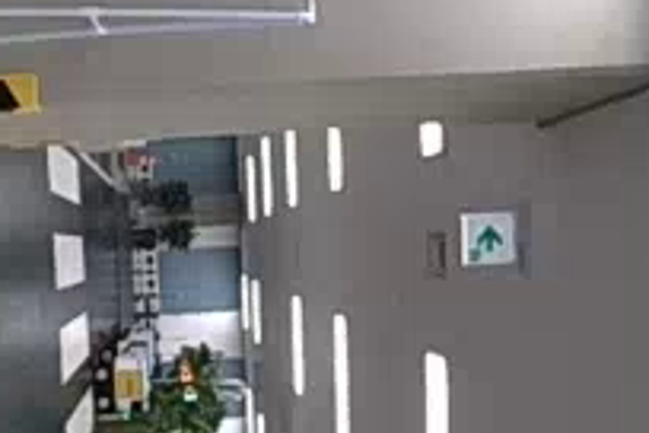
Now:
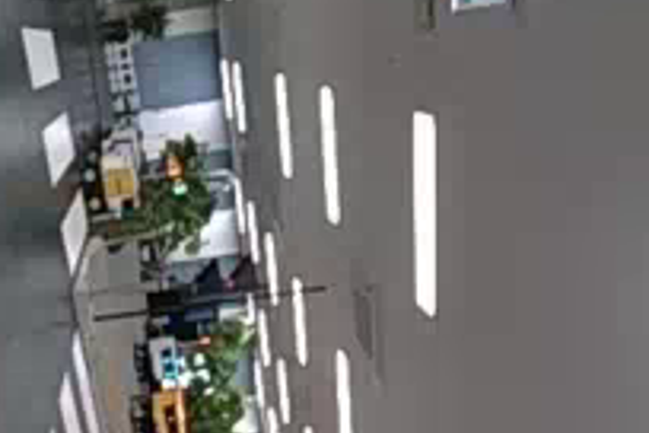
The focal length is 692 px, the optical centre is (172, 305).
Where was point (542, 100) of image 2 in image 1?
[555, 359]
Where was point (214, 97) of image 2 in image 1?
[232, 307]
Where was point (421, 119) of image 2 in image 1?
[433, 359]
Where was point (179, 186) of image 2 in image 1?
[190, 393]
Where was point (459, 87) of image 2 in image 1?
[470, 333]
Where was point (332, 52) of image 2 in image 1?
[348, 283]
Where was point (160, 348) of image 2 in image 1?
out of view
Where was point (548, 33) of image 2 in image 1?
[558, 296]
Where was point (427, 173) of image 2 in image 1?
[440, 414]
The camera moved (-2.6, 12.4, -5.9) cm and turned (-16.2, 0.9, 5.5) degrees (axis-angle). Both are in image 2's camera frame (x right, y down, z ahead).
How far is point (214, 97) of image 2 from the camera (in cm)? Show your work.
Match in image 1: (232, 307)
Lens distortion: small
With the camera's turn undone = (232, 307) rotated by (16.2, -0.9, -5.5) degrees = (213, 101)
Parallax in y = 101 − 97 = 4 px, too small to triangulate
Depth ≈ 1430.6 cm
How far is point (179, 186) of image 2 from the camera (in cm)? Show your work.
Match in image 1: (190, 393)
Lens distortion: small
With the camera's turn undone = (190, 393) rotated by (16.2, -0.9, -5.5) degrees = (178, 195)
Parallax in y = 195 − 186 = 9 px, too small to triangulate
Depth ≈ 950.6 cm
